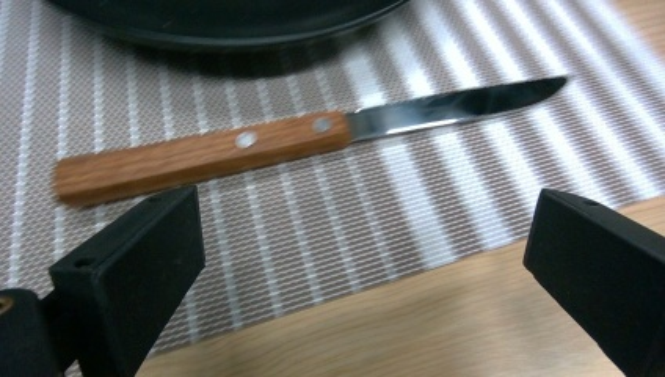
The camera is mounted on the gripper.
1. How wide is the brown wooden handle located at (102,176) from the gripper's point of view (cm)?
1.4 cm
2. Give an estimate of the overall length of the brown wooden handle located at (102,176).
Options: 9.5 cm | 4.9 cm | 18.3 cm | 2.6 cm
9.5 cm
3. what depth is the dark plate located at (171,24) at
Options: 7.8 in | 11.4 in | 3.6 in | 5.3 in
5.3 in
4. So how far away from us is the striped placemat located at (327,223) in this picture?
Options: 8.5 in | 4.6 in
4.6 in
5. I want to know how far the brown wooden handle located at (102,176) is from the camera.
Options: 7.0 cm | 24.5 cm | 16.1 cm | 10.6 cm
10.6 cm
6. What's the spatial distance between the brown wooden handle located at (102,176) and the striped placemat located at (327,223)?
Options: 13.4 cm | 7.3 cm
7.3 cm
